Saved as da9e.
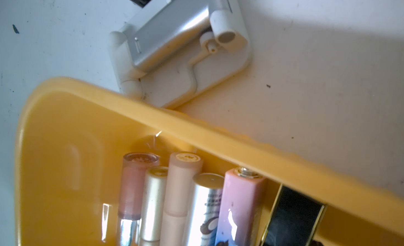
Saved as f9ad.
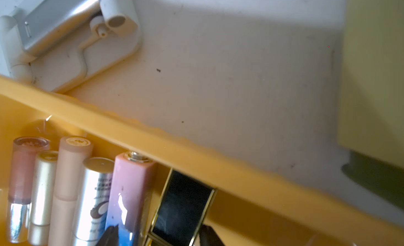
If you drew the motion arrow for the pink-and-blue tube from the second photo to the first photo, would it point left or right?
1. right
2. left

1.

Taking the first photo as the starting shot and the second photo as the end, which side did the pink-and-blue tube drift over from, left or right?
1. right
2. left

1.

